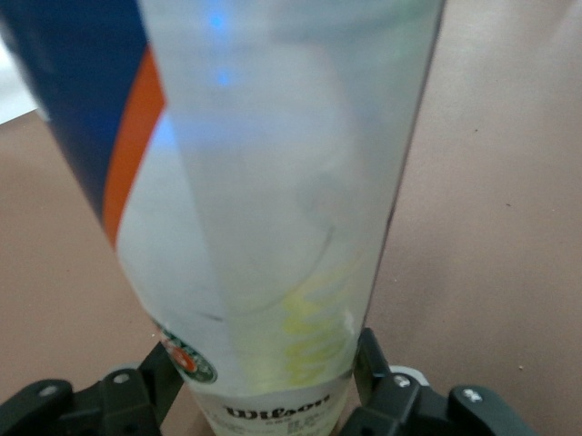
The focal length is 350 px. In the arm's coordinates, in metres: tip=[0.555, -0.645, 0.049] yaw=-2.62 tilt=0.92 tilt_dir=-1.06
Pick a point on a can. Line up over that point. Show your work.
Can: at (273, 200)
Where the gripper would land: (275, 397)
Error right in the image ≈ 0.006 m
Error up in the image ≈ -0.025 m, ignoring height (the point only appears above the landing spot because of the viewpoint)
Image right, in the arm's axes = (cos(yaw), sin(yaw)) = (cos(-2.62), sin(-2.62)) = (-0.867, -0.498)
Image up, in the arm's axes = (-sin(yaw), cos(yaw)) = (0.498, -0.867)
Move = error right × image right + error up × image up = 0.006 × (-0.867, -0.498) + (-0.025) × (0.498, -0.867) = (-0.018, 0.019) m
Target = tip + move = (0.555, -0.645) + (-0.018, 0.019) = (0.537, -0.626) m
Length of the move = √((-0.018)² + 0.019²) = 0.026 m
Lined up before the move (within 0.02 m)? 0.026 ≥ 0.02, so no
